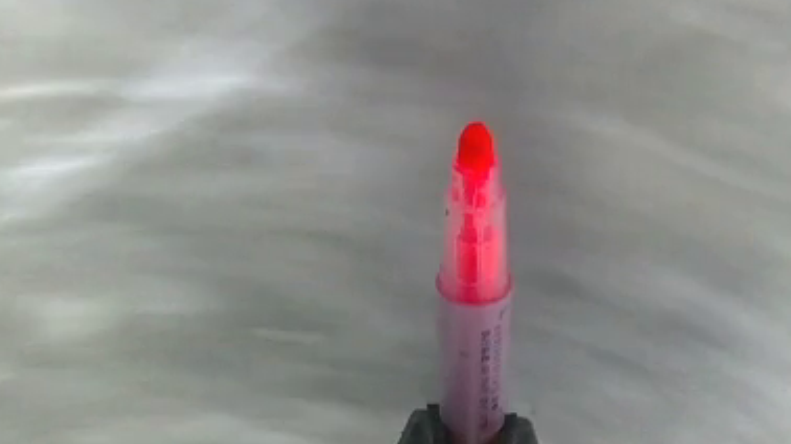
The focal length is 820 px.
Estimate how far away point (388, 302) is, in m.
0.143
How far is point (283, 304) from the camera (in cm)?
14.0
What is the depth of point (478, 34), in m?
0.115
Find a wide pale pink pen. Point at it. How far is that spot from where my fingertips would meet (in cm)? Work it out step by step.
Where the fingertips would meet: at (483, 433), depth ≈ 14.9 cm
Wide pale pink pen: at (473, 283), depth ≈ 11.3 cm
Ahead = object depth − fingertip depth = 11.3 − 14.9 = -3.6 cm
Right of the fingertips ≈ 0.0 cm
Down from the fingertips ≈ -2.5 cm
Total distance = √(ahead² + right² + down²) = √((-3.6)² + 0.0² + (-2.5)²) = 4.4 cm
